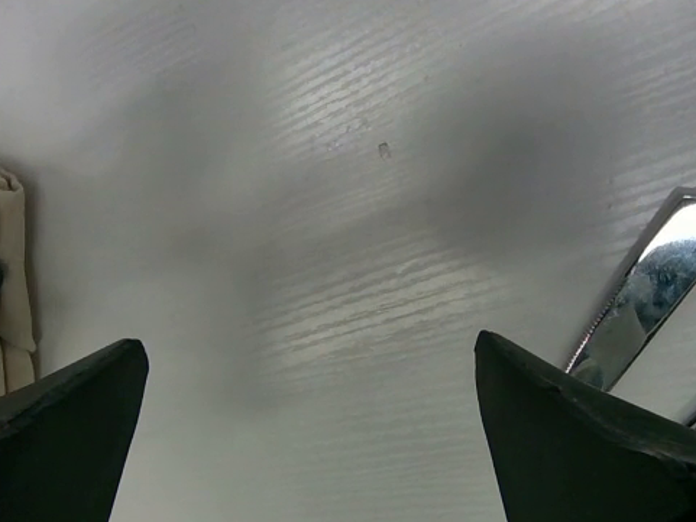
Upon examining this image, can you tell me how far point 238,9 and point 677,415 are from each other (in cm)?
19.1

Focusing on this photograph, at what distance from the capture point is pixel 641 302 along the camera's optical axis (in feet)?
0.573

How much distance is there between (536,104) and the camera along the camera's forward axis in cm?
16.6

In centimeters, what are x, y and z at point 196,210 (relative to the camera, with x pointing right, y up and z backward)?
(-5.7, 1.9, -21.2)

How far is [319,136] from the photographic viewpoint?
0.619 ft

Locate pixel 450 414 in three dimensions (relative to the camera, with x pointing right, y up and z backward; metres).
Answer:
(0.037, -0.056, -0.210)

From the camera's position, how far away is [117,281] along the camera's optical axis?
23.5 centimetres

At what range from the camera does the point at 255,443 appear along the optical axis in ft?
0.797

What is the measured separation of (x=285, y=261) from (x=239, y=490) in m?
0.118

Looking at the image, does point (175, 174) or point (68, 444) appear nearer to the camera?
point (68, 444)

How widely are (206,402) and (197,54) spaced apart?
0.141m

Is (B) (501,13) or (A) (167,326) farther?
(A) (167,326)

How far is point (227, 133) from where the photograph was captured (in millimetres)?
198

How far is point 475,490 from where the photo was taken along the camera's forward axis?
0.218 m

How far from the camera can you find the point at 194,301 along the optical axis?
227 mm

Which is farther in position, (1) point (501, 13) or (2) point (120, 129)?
(2) point (120, 129)

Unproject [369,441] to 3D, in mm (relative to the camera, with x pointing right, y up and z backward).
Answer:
(8, -71, -225)

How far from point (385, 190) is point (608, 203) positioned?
0.067 meters

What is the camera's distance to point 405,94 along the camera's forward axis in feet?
0.577

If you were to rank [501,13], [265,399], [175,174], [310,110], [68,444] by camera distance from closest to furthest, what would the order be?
[68,444]
[501,13]
[310,110]
[175,174]
[265,399]

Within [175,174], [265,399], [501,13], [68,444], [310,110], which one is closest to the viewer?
[68,444]

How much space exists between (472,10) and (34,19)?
157 millimetres
